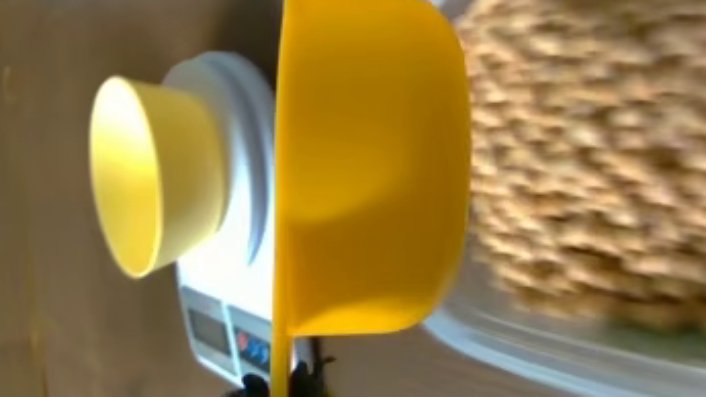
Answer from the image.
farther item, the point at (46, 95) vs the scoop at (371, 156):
the point at (46, 95)
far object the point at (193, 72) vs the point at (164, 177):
the point at (193, 72)
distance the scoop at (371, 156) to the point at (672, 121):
89 millimetres
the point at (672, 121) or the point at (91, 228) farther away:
the point at (91, 228)
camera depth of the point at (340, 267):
104 millimetres
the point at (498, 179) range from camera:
201 millimetres
